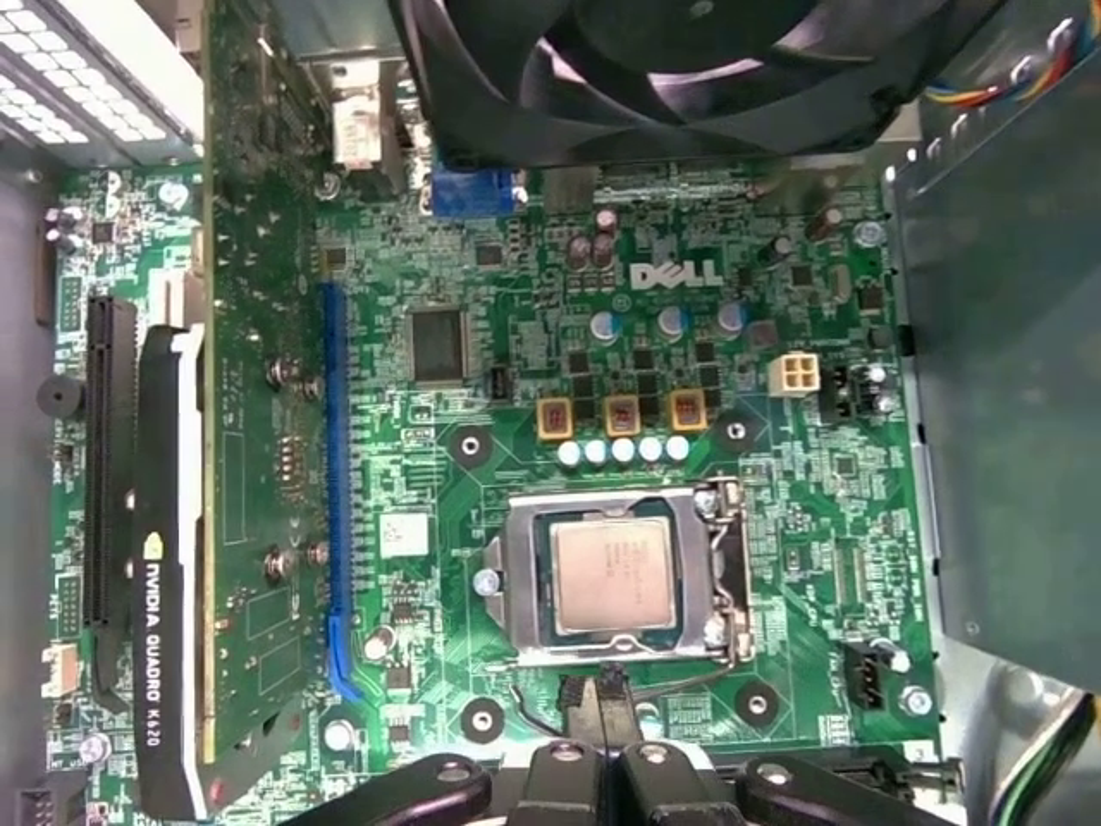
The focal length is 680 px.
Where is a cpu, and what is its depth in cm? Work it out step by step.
Position in the image: (613, 579)
Opposite edges: (552, 578), (672, 571)
Size in the image = sqrt((672 - 552)^2 + (578 - 571)^2) = 120 px
Actual size ≈ 3.2 cm
Distance from the camera = focal length * actual size / size in the image = 680 * 3.2 / 120 = 18.1 cm
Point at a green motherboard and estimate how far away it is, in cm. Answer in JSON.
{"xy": [688, 326], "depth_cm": 19.5}
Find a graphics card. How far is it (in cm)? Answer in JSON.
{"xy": [174, 603], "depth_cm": 11.9}
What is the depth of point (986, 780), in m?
0.190
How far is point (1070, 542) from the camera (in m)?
0.147
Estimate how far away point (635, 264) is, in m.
0.198
